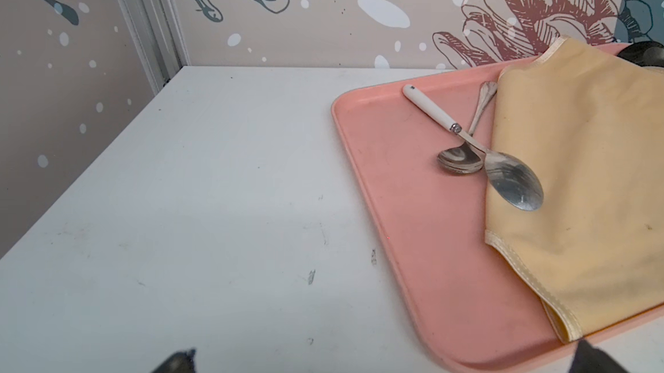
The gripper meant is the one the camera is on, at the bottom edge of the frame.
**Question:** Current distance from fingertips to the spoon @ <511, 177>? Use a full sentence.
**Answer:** From the fingertips, the distance to the spoon @ <511, 177> comes to 20.9 centimetres.

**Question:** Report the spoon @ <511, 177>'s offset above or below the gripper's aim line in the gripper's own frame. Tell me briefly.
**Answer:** The gripper should go 5.7 centimetres down.

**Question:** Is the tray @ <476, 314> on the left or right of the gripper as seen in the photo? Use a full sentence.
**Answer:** Horizontally, the tray @ <476, 314> is offset from the gripper to the right.

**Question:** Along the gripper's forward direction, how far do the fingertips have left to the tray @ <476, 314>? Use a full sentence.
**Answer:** Along the tool axis, the tray @ <476, 314> sits beyond the tool tip by 8.6 centimetres.

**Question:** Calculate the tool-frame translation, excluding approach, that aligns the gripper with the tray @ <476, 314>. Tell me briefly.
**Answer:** Shift 4.7 centimetres right and 8.2 centimetres down.

